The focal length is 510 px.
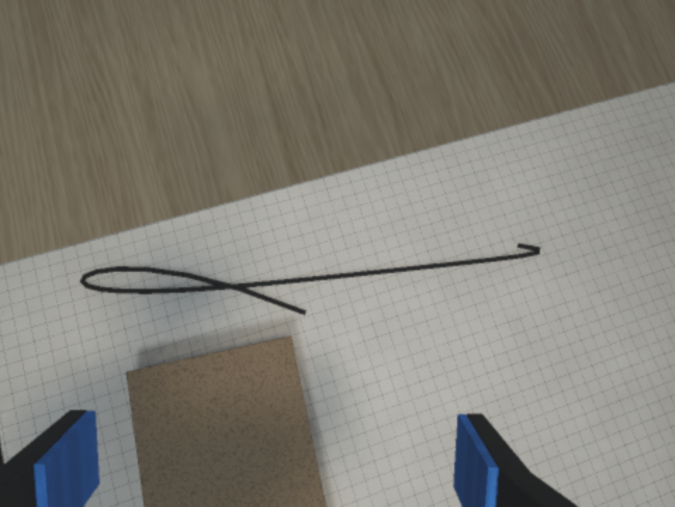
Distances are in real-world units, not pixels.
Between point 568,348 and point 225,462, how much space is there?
0.949 ft

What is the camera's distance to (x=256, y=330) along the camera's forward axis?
0.40m

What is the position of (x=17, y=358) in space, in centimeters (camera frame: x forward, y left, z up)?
(37.9, 24.2, -7.9)

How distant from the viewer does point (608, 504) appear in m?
0.40

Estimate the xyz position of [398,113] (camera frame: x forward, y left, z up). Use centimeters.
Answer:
(147.7, -17.7, 40.6)

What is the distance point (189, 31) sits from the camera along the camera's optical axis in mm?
1465

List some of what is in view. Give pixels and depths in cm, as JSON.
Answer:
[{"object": "box", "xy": [225, 430], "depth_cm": 35.8}]

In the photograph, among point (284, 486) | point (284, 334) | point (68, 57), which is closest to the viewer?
point (284, 486)

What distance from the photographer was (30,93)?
137.0cm

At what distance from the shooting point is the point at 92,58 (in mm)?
1413

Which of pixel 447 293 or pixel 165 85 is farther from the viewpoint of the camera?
pixel 165 85

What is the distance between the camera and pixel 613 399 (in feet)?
1.38

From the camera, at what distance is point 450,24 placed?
5.140 ft

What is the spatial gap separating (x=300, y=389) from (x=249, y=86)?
4.069 feet

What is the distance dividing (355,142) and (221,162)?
14.86 inches

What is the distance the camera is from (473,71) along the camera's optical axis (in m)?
1.54

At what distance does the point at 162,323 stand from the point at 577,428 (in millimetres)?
343
